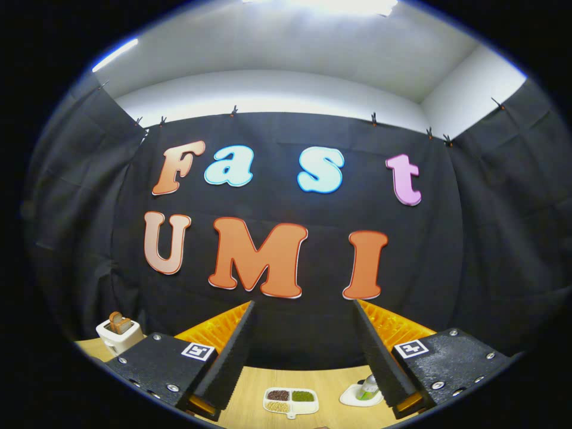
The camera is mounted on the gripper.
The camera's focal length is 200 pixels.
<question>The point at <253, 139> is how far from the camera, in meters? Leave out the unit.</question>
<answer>0.845</answer>
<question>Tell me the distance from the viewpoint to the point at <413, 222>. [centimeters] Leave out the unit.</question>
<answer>66.6</answer>
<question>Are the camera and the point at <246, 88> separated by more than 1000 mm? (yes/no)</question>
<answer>yes</answer>
